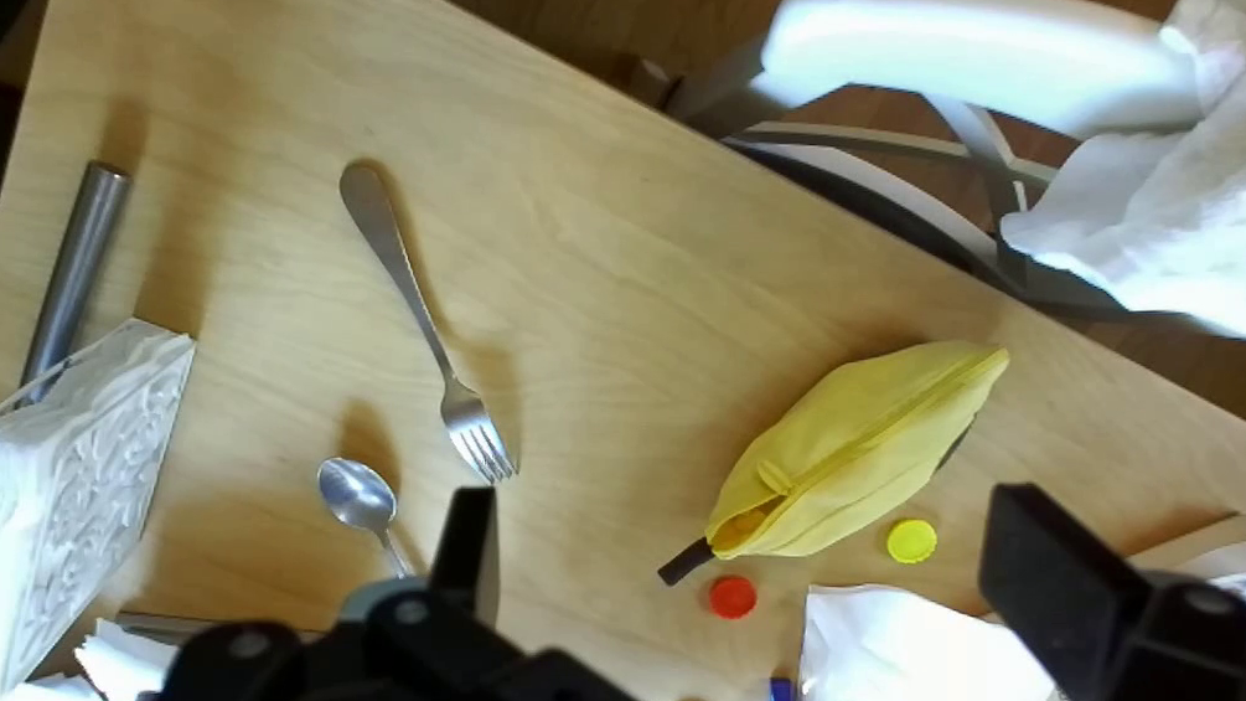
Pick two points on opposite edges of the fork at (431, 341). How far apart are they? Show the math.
Real span ≈ 21.3 cm
Edges: (350, 164), (496, 483)
Span in the image = √((496 − 350)² + (483 − 164)²) = 351 px
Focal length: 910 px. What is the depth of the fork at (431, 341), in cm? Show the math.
Distance = focal length × real span ÷ span in the image = 910 × 21.3 ÷ 351 = 55.2 cm
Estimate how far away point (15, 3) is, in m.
1.140
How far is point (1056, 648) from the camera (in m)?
0.137
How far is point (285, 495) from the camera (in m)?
0.588
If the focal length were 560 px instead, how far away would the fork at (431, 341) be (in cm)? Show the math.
Distance = focal length × real span ÷ span in the image = 560 × 21.3 ÷ 351 = 34.0 cm
